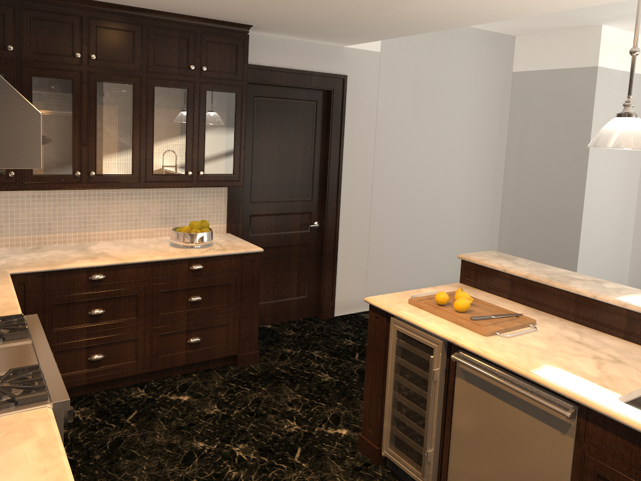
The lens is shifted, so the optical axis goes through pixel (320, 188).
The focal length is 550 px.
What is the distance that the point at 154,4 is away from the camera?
367 centimetres

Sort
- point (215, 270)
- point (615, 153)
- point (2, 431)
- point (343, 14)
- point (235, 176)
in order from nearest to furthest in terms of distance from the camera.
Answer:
point (2, 431)
point (343, 14)
point (215, 270)
point (235, 176)
point (615, 153)

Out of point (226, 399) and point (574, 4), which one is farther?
point (226, 399)

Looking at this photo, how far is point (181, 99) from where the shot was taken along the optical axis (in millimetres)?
4038

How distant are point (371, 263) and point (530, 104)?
8.52 feet

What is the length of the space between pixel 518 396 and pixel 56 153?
309 centimetres

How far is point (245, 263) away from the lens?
413cm

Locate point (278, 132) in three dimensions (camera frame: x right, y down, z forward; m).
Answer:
(-0.38, -0.50, 4.95)

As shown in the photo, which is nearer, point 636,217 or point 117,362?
point 117,362

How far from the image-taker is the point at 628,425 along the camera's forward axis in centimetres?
188

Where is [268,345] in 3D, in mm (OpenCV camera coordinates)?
(-439, 1319, 4640)

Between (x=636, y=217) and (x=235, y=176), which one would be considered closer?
(x=235, y=176)

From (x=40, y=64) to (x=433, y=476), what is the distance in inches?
130

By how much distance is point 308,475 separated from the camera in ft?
9.63

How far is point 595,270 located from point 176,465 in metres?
4.87

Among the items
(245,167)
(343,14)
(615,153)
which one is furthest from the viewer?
(615,153)

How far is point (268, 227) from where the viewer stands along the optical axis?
502 centimetres

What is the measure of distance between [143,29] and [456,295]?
2717 mm

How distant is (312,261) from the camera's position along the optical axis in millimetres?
5301

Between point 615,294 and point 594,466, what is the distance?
0.97 m

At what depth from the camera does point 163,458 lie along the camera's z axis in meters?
3.02

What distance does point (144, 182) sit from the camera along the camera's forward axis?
396cm

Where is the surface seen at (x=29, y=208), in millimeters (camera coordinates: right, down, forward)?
(-2025, 144, 3849)
